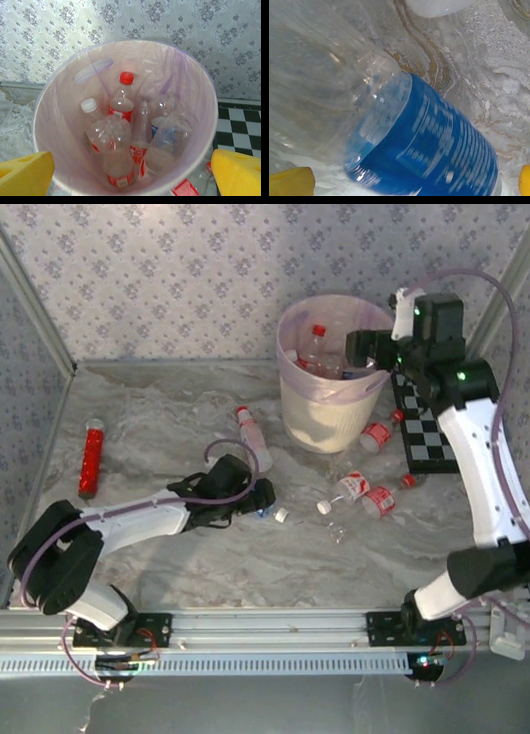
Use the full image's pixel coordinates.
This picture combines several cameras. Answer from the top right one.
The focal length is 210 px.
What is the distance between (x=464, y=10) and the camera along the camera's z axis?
0.17m

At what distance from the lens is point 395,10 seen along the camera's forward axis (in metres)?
0.15

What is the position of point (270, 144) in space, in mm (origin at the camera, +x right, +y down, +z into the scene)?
(-74, 27, 121)

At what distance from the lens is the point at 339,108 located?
0.444 feet

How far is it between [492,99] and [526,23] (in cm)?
9.4

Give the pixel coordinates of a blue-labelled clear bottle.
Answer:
(436,157)

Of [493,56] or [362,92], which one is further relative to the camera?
[493,56]

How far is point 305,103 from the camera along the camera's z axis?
0.13 m

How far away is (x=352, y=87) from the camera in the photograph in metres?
0.14

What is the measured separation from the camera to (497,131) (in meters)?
0.19

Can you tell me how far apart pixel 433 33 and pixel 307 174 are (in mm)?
130

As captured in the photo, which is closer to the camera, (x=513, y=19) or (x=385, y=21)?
(x=385, y=21)

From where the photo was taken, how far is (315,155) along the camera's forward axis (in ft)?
0.42

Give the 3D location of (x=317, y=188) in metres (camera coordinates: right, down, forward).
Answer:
(-0.051, 0.056, 0.129)

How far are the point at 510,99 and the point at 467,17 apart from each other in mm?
90

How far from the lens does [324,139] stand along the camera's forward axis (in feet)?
0.43

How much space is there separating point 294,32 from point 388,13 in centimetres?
6.3

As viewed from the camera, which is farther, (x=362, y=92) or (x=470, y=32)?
(x=470, y=32)
